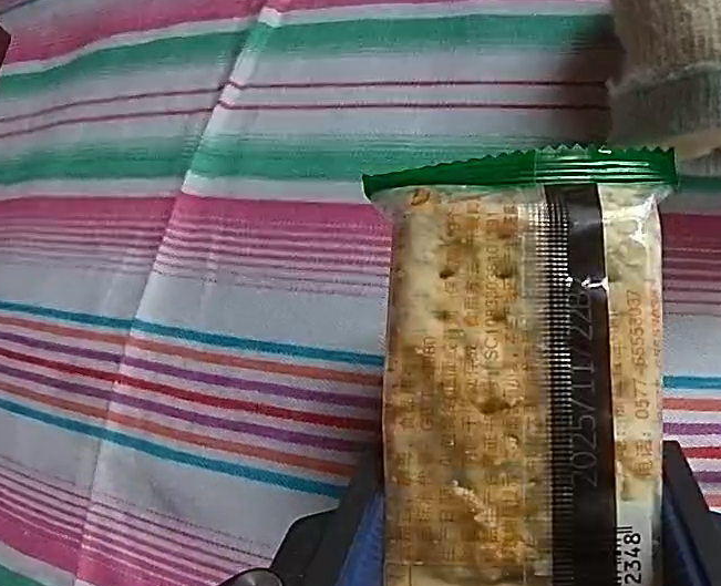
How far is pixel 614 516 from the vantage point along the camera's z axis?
9.3cm

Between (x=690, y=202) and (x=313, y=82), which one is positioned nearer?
(x=690, y=202)

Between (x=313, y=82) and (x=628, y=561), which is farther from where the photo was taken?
(x=313, y=82)

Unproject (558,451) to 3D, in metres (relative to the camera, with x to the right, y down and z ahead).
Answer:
(0.029, 0.024, 0.098)

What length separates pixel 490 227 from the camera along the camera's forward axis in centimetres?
11.3

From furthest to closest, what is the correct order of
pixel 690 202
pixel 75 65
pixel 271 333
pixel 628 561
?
pixel 75 65 > pixel 271 333 > pixel 690 202 > pixel 628 561

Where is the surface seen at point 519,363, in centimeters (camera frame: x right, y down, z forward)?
(2.5, 1.1, 10.4)

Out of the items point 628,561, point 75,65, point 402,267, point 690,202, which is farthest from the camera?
point 75,65

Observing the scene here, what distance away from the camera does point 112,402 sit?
180 mm

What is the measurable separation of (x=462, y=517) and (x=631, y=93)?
3.65 inches

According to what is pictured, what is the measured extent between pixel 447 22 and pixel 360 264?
78mm

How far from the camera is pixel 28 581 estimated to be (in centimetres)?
17.0

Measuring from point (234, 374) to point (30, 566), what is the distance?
0.293ft

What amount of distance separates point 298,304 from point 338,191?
3.2 centimetres

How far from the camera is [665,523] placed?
0.295 feet

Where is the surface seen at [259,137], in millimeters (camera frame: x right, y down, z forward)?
(-31, -45, 195)

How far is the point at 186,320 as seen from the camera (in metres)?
0.18

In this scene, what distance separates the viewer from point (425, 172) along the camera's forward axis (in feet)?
0.40

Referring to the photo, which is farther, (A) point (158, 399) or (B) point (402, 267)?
(A) point (158, 399)

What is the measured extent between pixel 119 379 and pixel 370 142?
0.312ft

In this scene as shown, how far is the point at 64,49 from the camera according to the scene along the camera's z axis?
264 millimetres

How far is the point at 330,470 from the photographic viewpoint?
15.0 centimetres

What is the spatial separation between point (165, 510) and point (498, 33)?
0.508 feet
